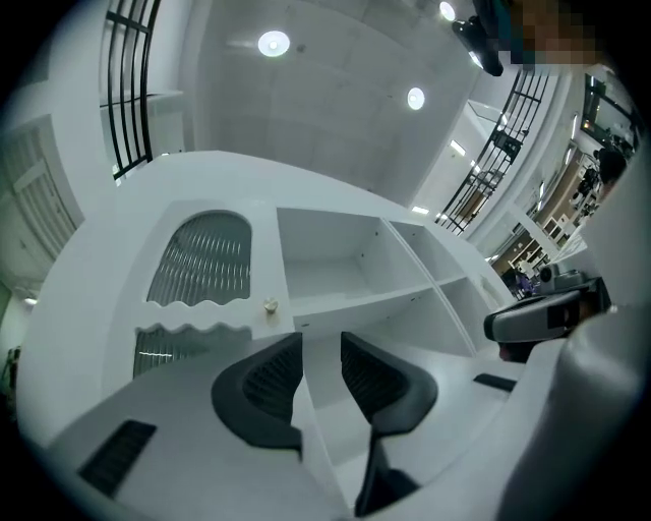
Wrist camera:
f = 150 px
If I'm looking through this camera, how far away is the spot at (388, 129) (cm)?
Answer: approx. 369 cm
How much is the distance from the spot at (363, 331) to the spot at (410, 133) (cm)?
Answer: approx. 575 cm
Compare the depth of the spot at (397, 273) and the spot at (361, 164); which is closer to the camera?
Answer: the spot at (397, 273)
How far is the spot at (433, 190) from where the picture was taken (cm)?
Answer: approx. 502 cm
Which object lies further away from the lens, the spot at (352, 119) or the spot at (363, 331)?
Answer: the spot at (352, 119)
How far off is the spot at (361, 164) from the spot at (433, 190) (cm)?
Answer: approx. 312 cm
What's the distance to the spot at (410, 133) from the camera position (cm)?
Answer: approx. 363 cm
